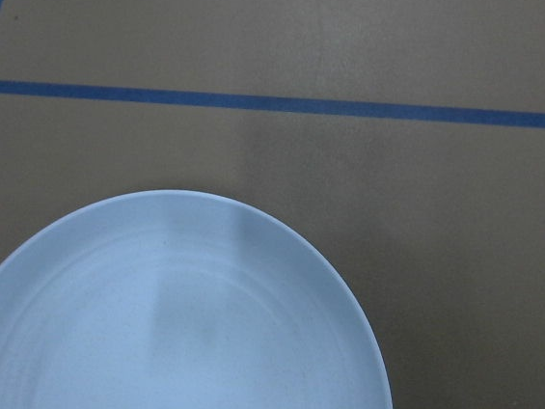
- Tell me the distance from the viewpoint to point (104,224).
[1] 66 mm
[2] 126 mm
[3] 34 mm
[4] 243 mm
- 4
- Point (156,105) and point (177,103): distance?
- 14 mm
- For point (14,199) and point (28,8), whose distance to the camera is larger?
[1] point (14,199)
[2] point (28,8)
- 2
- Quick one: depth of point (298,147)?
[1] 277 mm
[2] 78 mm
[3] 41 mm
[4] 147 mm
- 1
